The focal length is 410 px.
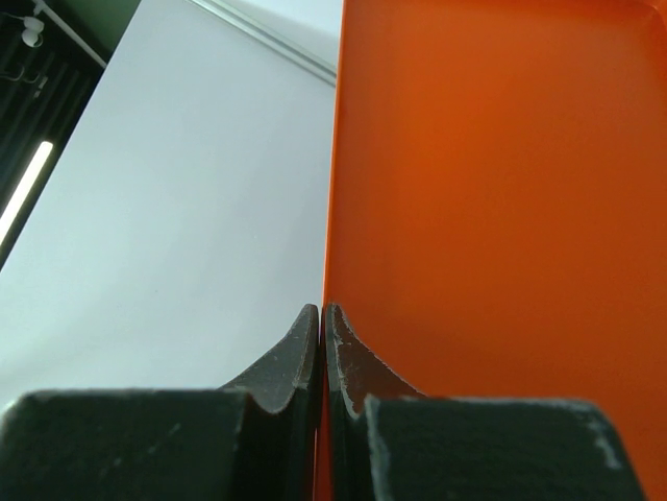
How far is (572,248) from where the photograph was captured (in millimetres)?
169

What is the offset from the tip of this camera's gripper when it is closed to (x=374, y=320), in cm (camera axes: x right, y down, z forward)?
(1.9, 0.4, 0.2)

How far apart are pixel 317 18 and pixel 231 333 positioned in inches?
25.00

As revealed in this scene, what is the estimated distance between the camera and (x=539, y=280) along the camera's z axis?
0.534 ft

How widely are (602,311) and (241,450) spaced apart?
0.557 feet

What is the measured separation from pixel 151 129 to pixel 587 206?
2.724 ft

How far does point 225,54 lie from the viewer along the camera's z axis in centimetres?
82.0

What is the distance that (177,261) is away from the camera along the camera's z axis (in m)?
0.853

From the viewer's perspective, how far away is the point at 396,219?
0.560 feet

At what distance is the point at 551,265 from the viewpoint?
0.165 metres

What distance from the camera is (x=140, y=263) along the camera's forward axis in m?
0.842

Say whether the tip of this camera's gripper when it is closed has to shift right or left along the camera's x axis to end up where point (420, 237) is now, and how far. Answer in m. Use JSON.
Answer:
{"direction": "right", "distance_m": 0.039}

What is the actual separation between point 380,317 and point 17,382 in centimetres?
98.6

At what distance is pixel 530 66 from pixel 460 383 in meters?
0.170

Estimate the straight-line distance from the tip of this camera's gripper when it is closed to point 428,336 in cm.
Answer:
4.1

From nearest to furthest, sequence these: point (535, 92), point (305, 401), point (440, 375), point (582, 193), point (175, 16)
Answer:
point (305, 401)
point (440, 375)
point (582, 193)
point (535, 92)
point (175, 16)

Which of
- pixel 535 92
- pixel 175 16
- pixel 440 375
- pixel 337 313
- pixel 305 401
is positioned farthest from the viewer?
pixel 175 16

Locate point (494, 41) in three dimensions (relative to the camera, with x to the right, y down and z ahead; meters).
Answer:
(0.087, -0.114, 0.218)

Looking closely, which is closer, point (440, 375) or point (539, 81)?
point (440, 375)

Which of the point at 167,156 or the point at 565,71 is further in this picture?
the point at 167,156

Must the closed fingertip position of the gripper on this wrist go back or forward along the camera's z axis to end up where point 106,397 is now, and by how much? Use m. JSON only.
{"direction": "back", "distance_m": 0.115}

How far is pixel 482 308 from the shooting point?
157mm

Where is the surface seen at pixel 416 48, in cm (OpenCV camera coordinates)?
(4.3, -10.6, 21.0)

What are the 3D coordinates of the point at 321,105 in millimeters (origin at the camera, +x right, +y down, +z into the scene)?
(-25, -312, 861)

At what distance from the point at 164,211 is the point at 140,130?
0.166 meters

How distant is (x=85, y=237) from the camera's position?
0.821m

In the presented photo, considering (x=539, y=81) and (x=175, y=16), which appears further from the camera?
(x=175, y=16)
